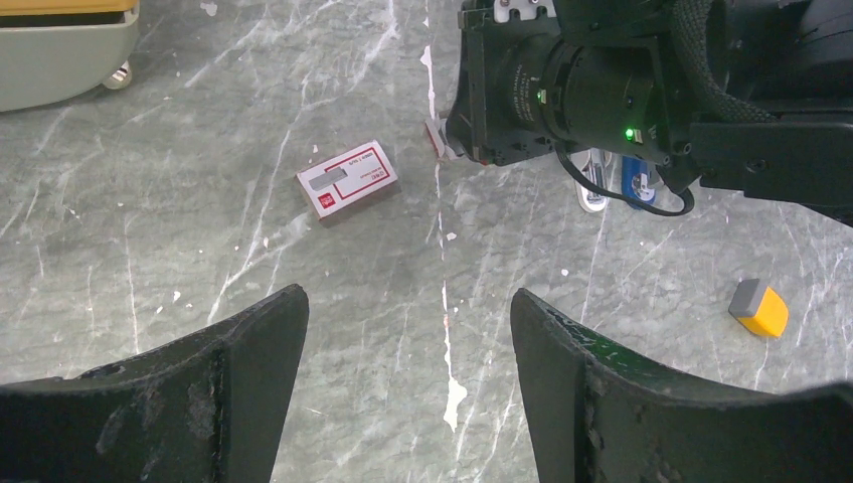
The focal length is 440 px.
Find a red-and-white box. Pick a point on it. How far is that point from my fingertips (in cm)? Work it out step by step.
Where the fingertips would meet: at (407, 295), depth ~ 14.9 cm
Red-and-white box: at (356, 173), depth ~ 33.0 cm
Forward = object depth - fingertip depth = 33.0 - 14.9 = 18.1 cm
Right of the fingertips ~ -4.6 cm
Down from the fingertips ~ -7.1 cm
Distance = sqrt(forward**2 + right**2 + down**2) = sqrt(18.1**2 + (-4.6)**2 + (-7.1)**2) = 20.0 cm
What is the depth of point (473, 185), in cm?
37.8
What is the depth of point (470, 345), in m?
0.35
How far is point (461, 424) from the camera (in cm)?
33.4
